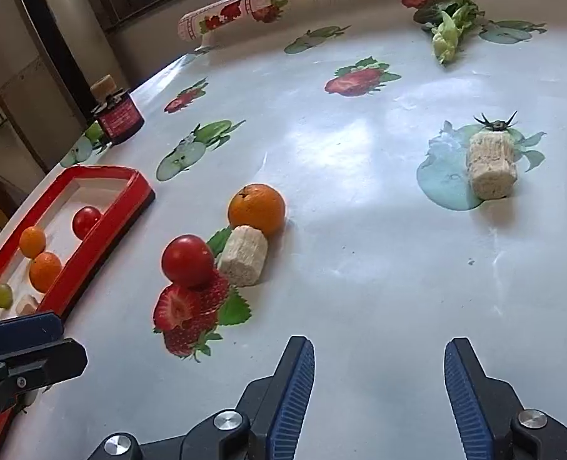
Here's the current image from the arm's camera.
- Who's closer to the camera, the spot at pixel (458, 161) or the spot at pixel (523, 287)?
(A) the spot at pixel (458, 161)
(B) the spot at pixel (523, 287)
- (B) the spot at pixel (523, 287)
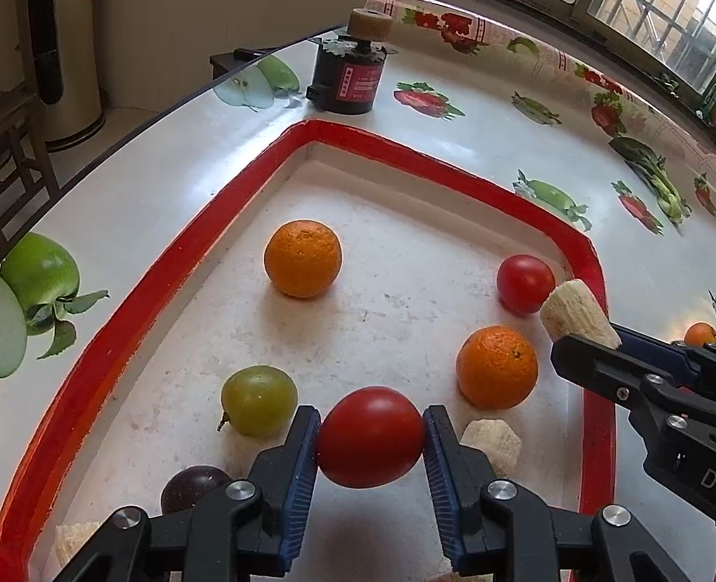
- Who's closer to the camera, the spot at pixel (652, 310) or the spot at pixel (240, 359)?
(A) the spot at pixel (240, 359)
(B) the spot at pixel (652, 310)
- (A) the spot at pixel (240, 359)
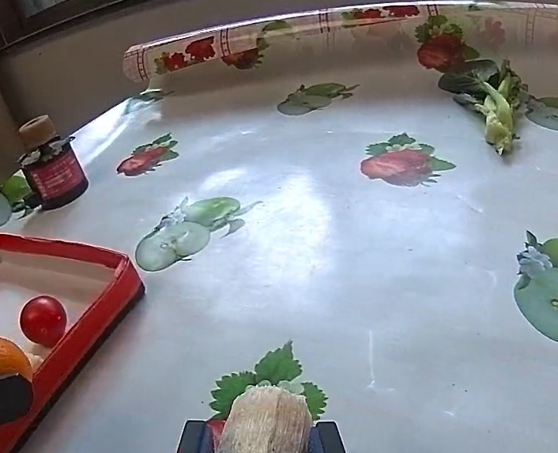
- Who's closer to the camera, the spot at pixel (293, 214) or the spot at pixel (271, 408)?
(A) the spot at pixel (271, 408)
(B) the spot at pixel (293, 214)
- (A) the spot at pixel (271, 408)
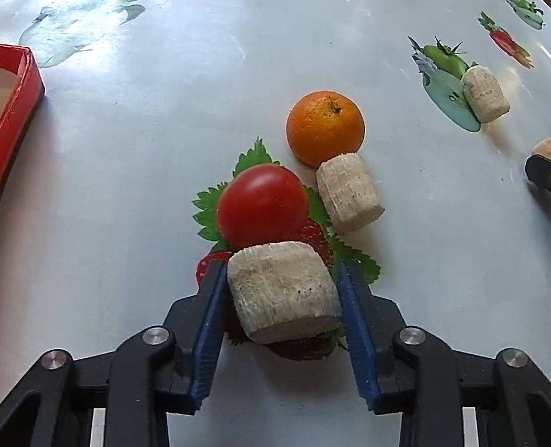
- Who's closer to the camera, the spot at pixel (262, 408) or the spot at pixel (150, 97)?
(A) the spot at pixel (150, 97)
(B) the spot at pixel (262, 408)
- (B) the spot at pixel (262, 408)
